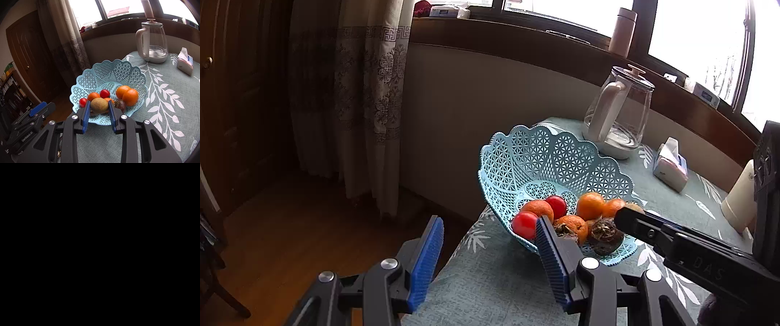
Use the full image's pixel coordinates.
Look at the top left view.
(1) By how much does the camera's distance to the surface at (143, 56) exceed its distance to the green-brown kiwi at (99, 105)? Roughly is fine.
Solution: About 18 centimeters further away.
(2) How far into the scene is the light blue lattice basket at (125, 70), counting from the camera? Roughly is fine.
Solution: Around 25 centimeters.
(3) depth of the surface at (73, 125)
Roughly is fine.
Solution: It's roughly 7 centimeters from the lens.
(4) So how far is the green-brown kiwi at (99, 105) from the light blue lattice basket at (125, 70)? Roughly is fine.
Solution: roughly 18 centimeters
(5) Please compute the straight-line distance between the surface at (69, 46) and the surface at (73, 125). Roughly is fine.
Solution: I get 101 centimeters.
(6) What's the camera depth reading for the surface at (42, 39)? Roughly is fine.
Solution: Around 99 centimeters.
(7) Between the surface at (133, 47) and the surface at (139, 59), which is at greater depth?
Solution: I think the surface at (133, 47).
